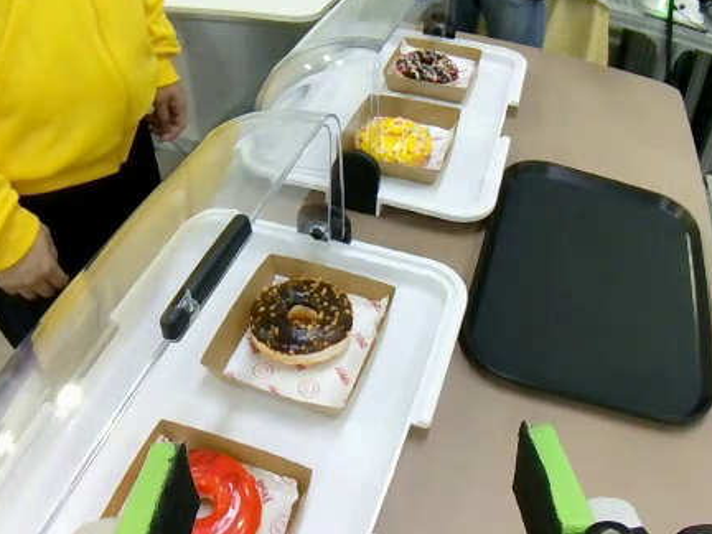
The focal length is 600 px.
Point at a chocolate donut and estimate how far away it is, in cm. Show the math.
Location: (299, 317)
Edge pixels: (251, 322), (351, 322)
Apparent span = 351 - 251 = 100 px
Actual span ≈ 8.9 cm
Distance = focal length * actual span / apparent span = 600 * 8.9 / 100 = 53.4 cm
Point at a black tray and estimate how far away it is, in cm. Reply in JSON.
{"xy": [589, 312], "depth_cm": 55.9}
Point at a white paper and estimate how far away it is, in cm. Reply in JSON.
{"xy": [325, 383], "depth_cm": 50.7}
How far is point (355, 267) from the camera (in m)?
0.59
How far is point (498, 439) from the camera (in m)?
0.47
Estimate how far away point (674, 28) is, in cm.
115.8
